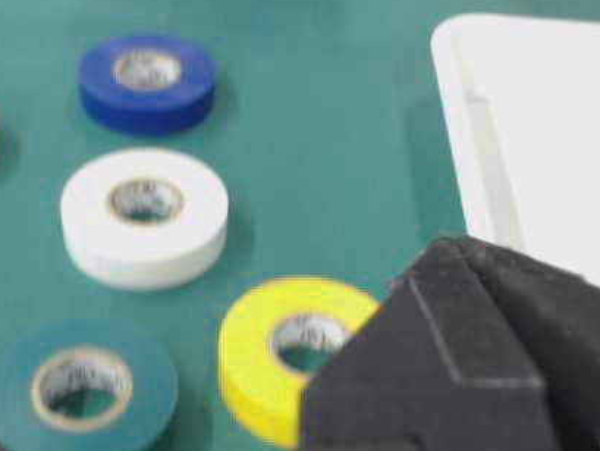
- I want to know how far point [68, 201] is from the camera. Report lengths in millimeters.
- About 429 mm
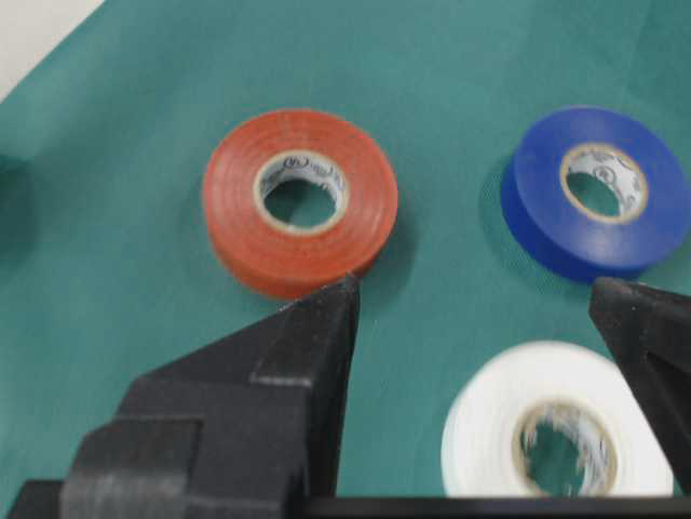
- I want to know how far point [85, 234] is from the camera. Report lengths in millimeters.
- About 272 mm
